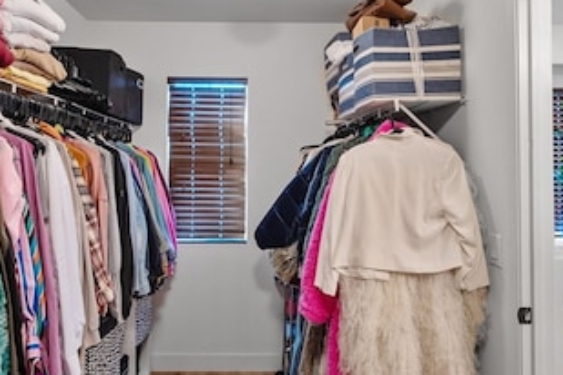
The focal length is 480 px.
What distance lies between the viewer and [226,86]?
3.42m

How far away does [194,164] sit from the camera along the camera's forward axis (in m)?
3.45

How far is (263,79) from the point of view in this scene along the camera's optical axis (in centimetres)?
338

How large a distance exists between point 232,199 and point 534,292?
2.17 metres

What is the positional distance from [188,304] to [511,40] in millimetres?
2599

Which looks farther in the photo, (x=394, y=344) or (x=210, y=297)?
(x=210, y=297)

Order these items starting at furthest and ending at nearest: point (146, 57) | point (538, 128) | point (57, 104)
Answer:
point (146, 57) → point (57, 104) → point (538, 128)

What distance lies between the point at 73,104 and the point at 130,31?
1.30 meters

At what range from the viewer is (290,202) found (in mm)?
2388

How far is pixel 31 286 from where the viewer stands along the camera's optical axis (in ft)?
3.98

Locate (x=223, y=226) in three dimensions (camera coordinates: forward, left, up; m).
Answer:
(3.44, 0.43, -0.28)

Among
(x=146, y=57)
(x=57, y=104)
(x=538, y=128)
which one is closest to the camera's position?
(x=538, y=128)

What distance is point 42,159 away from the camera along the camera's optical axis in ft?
4.71

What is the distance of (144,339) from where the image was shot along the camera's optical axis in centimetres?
305

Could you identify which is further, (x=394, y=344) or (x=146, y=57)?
(x=146, y=57)

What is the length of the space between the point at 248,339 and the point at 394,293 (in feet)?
6.01

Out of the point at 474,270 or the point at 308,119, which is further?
the point at 308,119

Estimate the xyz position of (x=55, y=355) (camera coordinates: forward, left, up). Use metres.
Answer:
(1.32, 0.63, -0.47)

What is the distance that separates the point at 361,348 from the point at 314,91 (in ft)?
6.72

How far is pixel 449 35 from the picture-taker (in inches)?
81.0

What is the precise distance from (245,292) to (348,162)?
178 cm

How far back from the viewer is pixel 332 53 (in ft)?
8.18

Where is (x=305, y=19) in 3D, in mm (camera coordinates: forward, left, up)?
(3259, -153, 1161)
